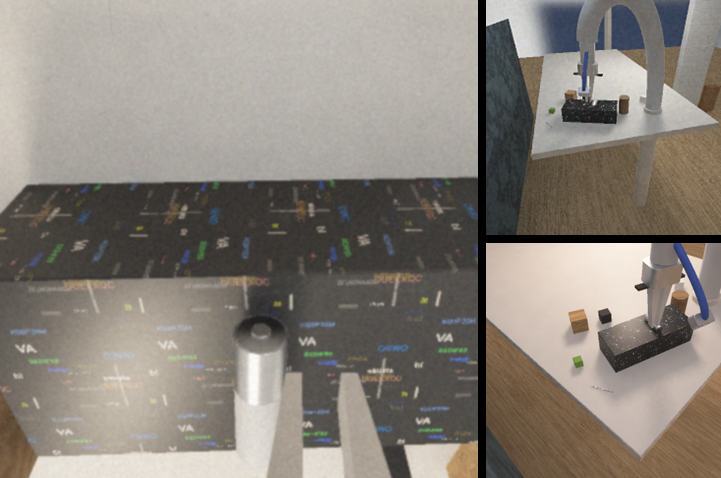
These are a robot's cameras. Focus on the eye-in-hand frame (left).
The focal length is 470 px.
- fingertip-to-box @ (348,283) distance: 3 cm.
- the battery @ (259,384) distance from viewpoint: 15 cm.
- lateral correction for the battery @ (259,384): Left.
